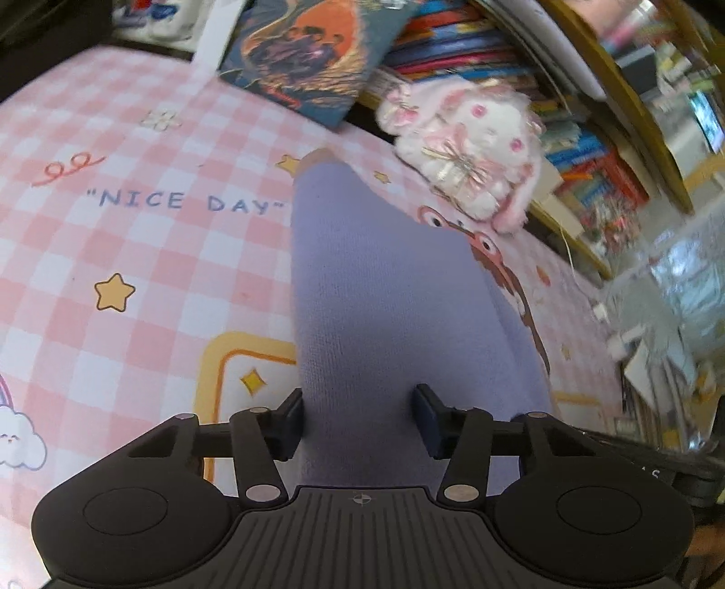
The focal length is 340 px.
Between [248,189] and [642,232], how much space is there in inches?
32.29

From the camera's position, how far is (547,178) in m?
0.50

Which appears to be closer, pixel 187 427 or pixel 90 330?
pixel 187 427

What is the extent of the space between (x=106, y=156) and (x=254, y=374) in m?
0.21

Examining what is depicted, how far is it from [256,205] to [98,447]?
19.7cm

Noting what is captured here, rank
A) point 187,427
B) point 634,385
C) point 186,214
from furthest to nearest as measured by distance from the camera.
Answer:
point 634,385
point 186,214
point 187,427

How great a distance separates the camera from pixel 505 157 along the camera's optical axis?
1.153ft

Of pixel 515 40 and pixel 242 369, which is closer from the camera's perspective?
pixel 242 369

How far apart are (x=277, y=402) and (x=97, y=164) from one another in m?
0.22

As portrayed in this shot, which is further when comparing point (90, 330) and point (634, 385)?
point (634, 385)

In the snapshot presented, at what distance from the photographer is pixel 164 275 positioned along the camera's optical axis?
174mm

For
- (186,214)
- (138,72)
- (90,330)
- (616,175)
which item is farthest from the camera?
(616,175)

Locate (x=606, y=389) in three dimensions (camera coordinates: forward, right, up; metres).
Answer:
(0.426, 0.385, -0.123)

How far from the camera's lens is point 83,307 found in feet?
0.45

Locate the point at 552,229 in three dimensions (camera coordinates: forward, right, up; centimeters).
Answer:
(55.1, 35.3, 15.6)

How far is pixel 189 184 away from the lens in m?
0.21

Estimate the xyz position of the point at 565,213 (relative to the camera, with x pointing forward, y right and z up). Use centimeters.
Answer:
(54.3, 38.5, 18.9)

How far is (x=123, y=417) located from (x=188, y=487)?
0.11 m

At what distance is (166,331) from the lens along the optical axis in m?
0.16

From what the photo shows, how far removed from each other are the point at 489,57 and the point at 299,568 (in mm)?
557

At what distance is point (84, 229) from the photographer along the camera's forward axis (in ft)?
0.51

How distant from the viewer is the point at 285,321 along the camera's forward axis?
0.668 ft

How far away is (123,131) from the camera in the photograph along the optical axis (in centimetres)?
20.1
